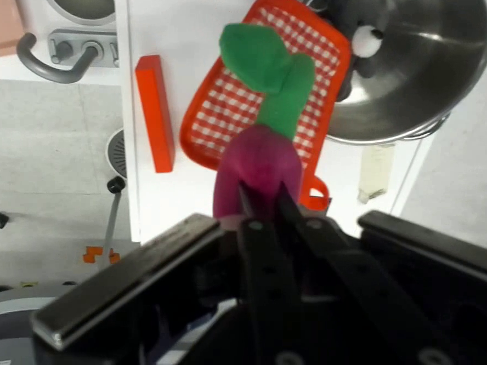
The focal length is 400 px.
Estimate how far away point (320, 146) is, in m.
0.264
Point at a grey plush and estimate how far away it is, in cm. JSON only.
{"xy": [352, 15], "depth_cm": 25.4}
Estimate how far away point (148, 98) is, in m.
0.295
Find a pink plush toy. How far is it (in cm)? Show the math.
Location: (259, 157)
Endpoints: (214, 188), (297, 154)
Apparent span = sqrt((297 - 214)**2 + (188 - 154)**2) = 90 px
Physical span ~ 3.8 cm
Distance from the camera = focal length * physical span / apparent span = 400 * 3.8 / 90 = 16.9 cm
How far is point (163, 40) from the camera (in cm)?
30.1
